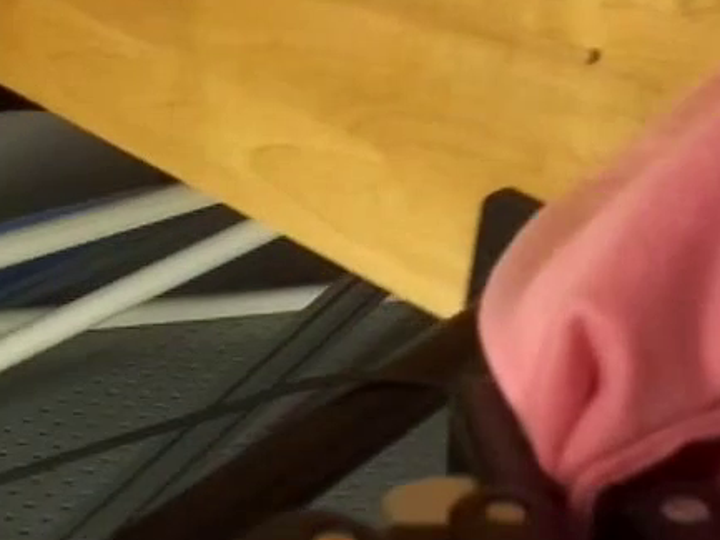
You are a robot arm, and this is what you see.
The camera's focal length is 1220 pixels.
- How far off is point (306, 416) from whoever took this picture?
- Close to 41.9 cm.
- How far off is point (221, 220) from whoever took this picture?
- Close to 133.2 cm.
- How far off is point (102, 201) from whoever took this picture?
- Close to 120.7 cm.
- How far off is point (226, 424) from whoever took this picture?
- Close to 117.3 cm.
- How far off is point (612, 289) from whoever took this picture?
- Close to 13.7 cm.
